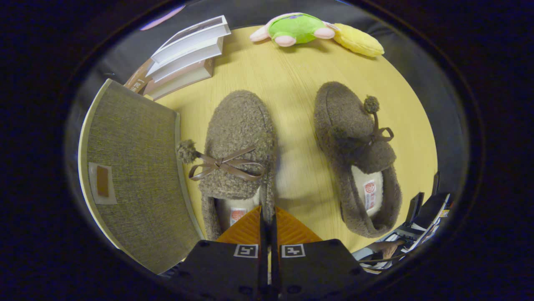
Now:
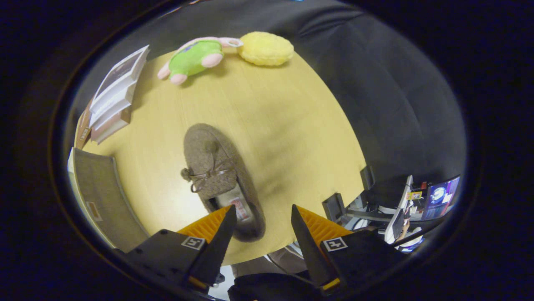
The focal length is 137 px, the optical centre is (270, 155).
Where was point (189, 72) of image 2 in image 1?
[297, 38]
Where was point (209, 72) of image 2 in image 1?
[311, 46]
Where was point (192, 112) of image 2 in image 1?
[303, 76]
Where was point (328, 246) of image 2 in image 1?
on the gripper
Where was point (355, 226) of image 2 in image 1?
[386, 240]
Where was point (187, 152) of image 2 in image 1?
[326, 110]
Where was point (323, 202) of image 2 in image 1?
[408, 200]
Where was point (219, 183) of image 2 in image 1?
[378, 154]
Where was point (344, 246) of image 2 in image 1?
on the gripper
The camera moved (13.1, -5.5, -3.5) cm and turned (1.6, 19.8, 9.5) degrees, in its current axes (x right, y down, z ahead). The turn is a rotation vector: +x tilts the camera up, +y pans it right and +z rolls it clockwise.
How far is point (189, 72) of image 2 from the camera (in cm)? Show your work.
Same point in image 1: (297, 38)
Lens distortion: too large to triangulate
Depth by eye ≈ 21.2 cm
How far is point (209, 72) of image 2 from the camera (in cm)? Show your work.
Same point in image 1: (311, 46)
Lens distortion: too large to triangulate
Depth by eye ≈ 27.3 cm
